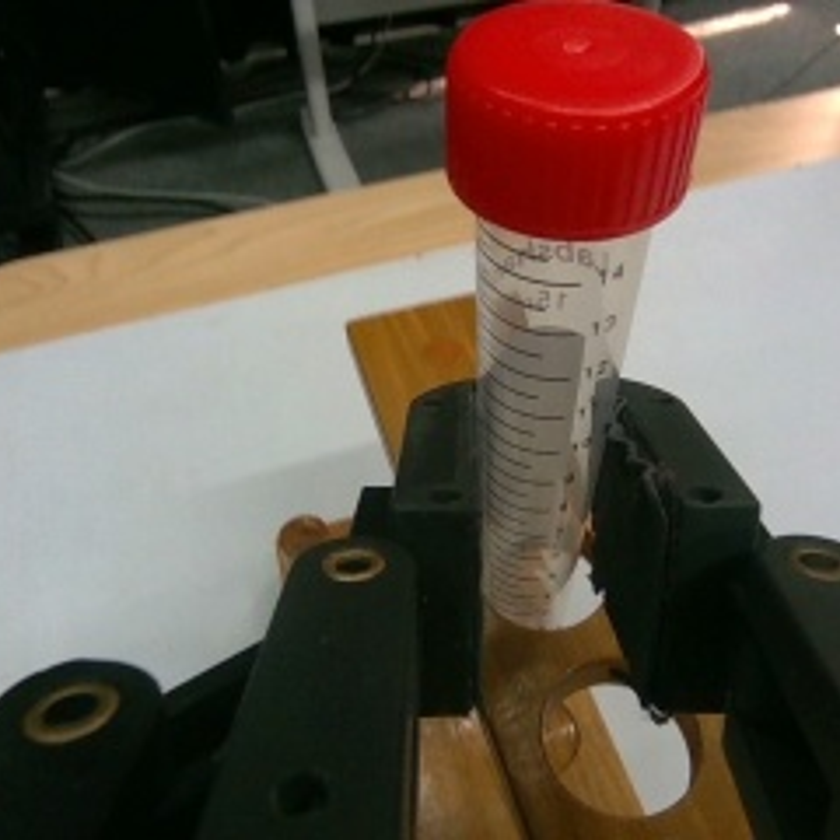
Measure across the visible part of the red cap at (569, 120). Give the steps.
Real size ≈ 2.0 cm
Endpoints: (449, 120), (698, 120)
Apparent size = 698 - 449 = 249 px
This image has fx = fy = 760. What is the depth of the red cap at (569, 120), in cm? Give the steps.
Distance = focal length × real size / apparent size = 760 × 2.0 / 249 = 6.1 cm
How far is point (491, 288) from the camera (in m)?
0.073
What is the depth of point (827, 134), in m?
0.438
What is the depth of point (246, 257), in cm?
36.6
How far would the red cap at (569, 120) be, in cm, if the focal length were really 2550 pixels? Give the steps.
Distance = focal length × real size / apparent size = 2550 × 2.0 / 249 = 20.5 cm
